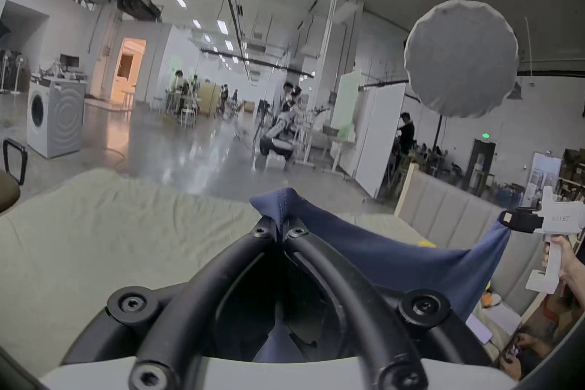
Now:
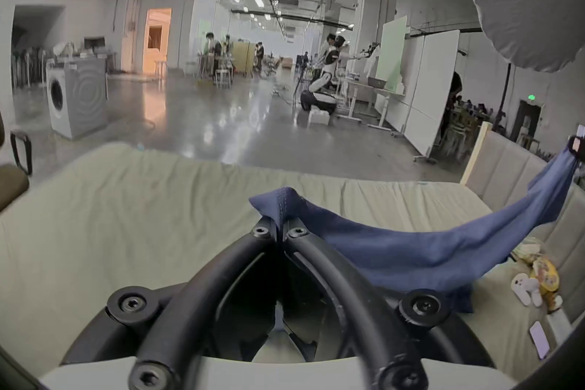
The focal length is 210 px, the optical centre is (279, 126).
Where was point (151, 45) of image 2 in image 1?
[120, 73]
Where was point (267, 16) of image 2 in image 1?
[234, 59]
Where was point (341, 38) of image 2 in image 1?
[297, 89]
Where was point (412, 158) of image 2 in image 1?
[360, 199]
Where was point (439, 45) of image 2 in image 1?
[387, 97]
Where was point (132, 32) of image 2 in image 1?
[105, 57]
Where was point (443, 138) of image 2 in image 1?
[393, 180]
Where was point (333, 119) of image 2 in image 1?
[289, 164]
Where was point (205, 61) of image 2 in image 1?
[171, 98]
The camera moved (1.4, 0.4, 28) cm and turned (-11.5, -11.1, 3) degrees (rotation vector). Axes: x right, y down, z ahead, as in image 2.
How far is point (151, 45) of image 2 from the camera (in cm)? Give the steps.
Match in image 1: (120, 73)
Lens distortion: too large to triangulate
Estimated depth ≈ 592.0 cm
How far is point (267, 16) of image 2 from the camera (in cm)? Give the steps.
Match in image 1: (234, 59)
Lens distortion: too large to triangulate
Estimated depth ≈ 623.5 cm
